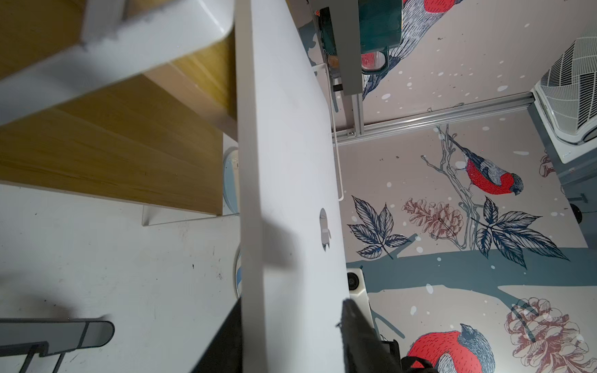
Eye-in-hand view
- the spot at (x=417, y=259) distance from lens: 28 inches
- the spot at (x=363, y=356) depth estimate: 3 inches
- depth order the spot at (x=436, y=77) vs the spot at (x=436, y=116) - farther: the spot at (x=436, y=116)
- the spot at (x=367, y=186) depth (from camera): 32 inches
